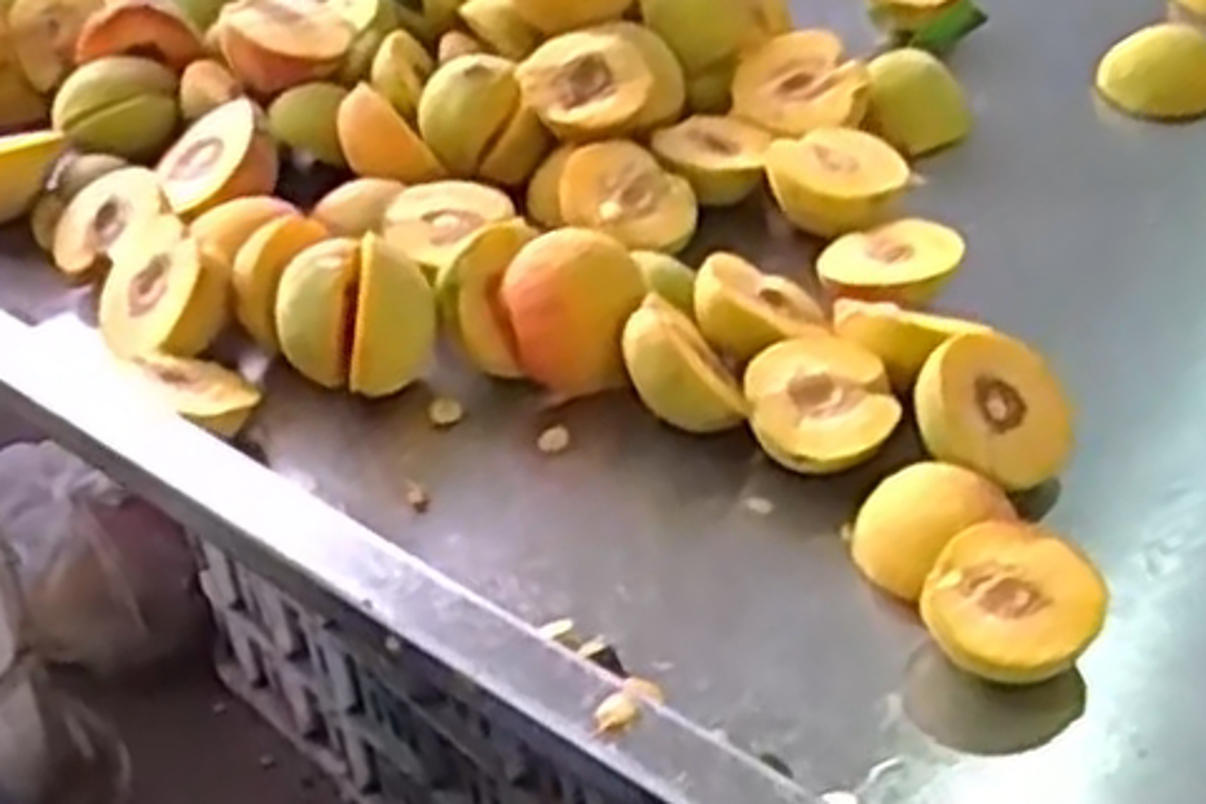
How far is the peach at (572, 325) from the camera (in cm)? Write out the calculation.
Edges: (570, 227), (570, 400)
Actual size ~ 6.9 cm
Apparent size = 400 - 227 = 173 px
Focal length ~ 1630 px
Distance = focal length * actual size / apparent size = 1630 * 6.9 / 173 = 65.0 cm
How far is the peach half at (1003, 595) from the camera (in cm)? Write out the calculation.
Edges: (918, 605), (1111, 605)
Actual size ~ 6.4 cm
Apparent size = 1111 - 918 = 193 px
Distance = focal length * actual size / apparent size = 1630 * 6.4 / 193 = 54.1 cm
